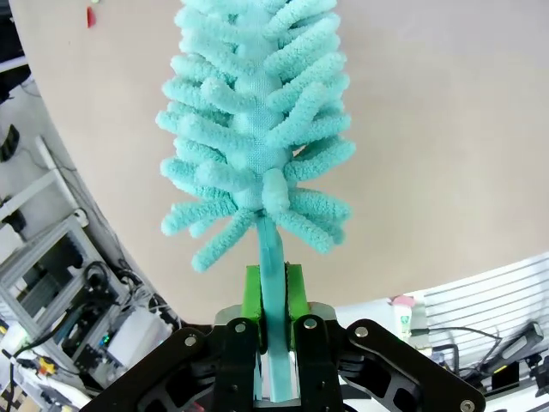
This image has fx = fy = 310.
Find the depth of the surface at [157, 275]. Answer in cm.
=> Roughly 36.6 cm from the viewpoint.
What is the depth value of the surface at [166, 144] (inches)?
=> I'd estimate 10.6 in.
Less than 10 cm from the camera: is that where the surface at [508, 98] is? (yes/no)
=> No
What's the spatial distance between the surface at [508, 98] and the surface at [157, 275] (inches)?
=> Roughly 16.4 in.
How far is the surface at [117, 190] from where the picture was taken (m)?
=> Its depth is about 0.308 m.
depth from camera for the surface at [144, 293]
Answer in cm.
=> Close to 180.0 cm.
